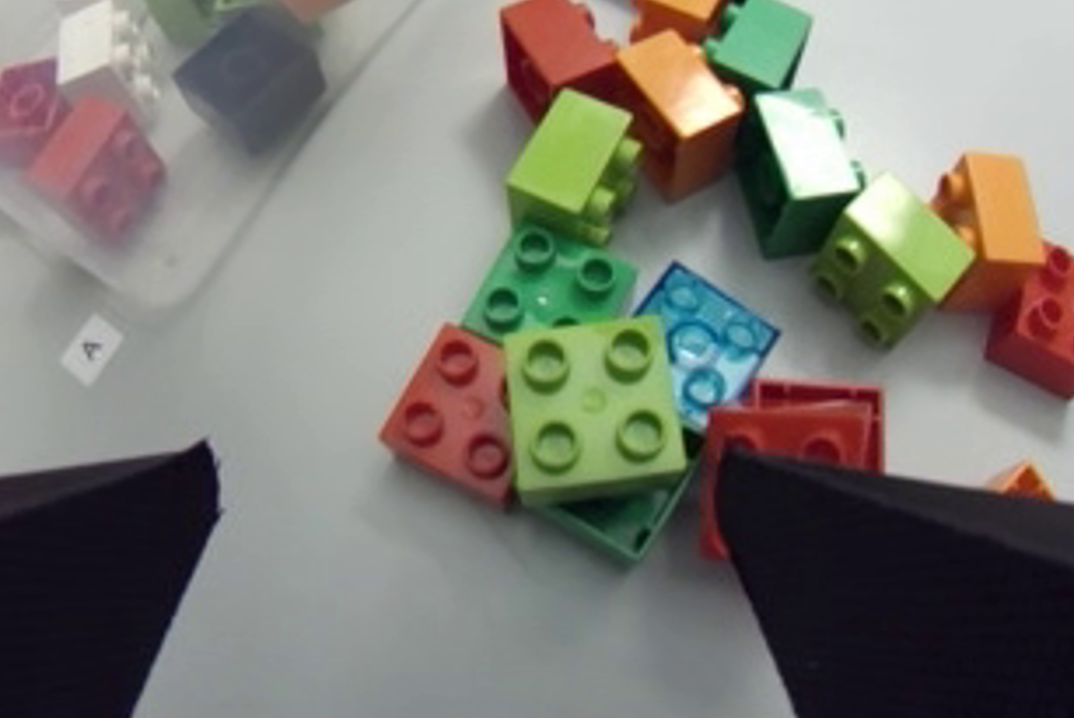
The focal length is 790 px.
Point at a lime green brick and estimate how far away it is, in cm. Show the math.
Position in the image: (585, 373)
Opposite edges: (581, 328), (603, 494)
Size in pixels = √((603 − 581)² + (494 − 328)²) = 167 px
Real size ≈ 3.2 cm
Depth = focal length × real size ÷ size in pixels = 790 × 3.2 ÷ 167 = 15.1 cm
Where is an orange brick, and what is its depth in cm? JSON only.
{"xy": [981, 201], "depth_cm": 16.5}
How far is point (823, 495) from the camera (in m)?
0.076
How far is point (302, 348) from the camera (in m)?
0.204
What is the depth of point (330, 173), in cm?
22.7
